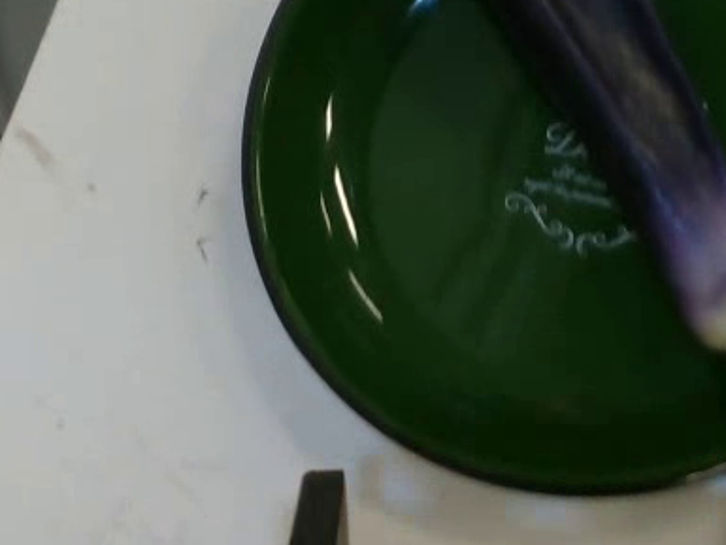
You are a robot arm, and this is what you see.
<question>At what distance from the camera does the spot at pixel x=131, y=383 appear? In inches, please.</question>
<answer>16.5 in</answer>
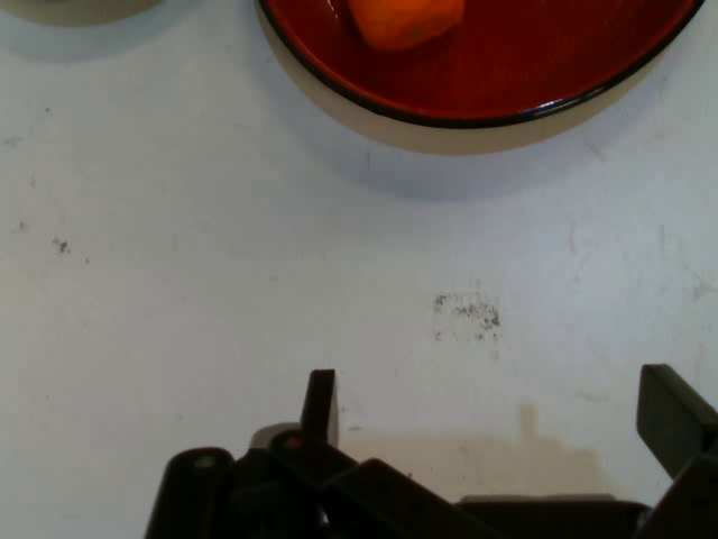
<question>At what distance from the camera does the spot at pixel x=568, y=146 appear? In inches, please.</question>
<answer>13.7 in</answer>
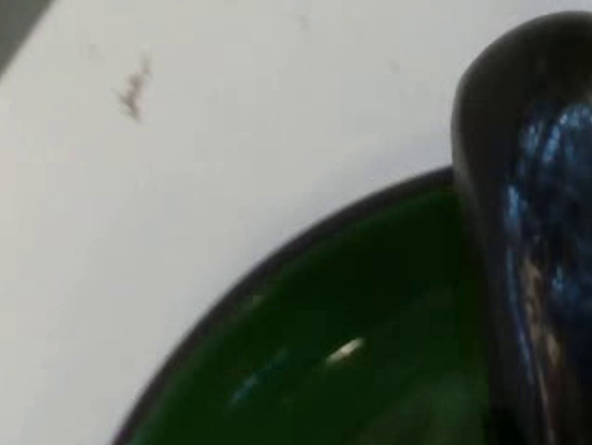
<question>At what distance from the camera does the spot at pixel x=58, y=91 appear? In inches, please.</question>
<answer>12.9 in</answer>
